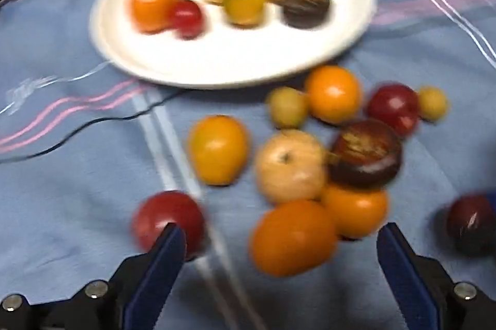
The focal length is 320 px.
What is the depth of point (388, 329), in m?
0.148
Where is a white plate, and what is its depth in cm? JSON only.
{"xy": [229, 56], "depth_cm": 24.3}
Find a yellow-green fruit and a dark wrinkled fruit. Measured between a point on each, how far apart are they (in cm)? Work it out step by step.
Yellow-green fruit: at (286, 103), depth ~ 20.4 cm
Dark wrinkled fruit: at (367, 152), depth ~ 15.5 cm
Difference across the image ~ 5.0 cm
Depth difference = 20.4 - 15.5 = 4.9 cm
Straight-line distance = sqrt(difference across the image**2 + depth difference**2) = sqrt(5.0**2 + 4.9**2) = 7.0 cm
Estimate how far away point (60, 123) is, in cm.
21.2
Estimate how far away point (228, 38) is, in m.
0.254
